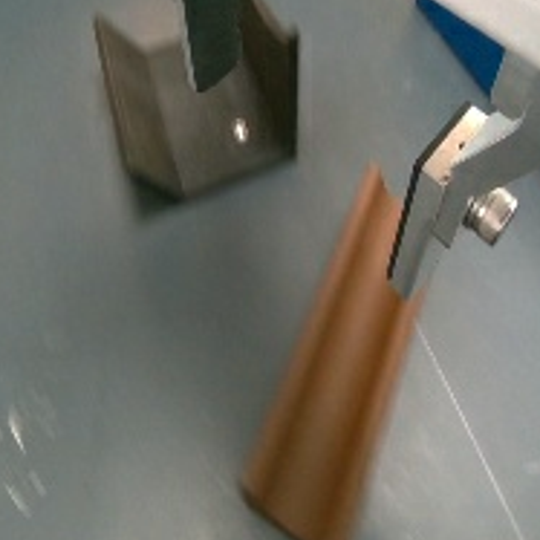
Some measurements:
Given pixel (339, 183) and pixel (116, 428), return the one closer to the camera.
Pixel (116, 428)
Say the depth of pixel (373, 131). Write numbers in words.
Thirty-one centimetres
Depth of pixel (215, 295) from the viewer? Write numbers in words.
Twenty-six centimetres
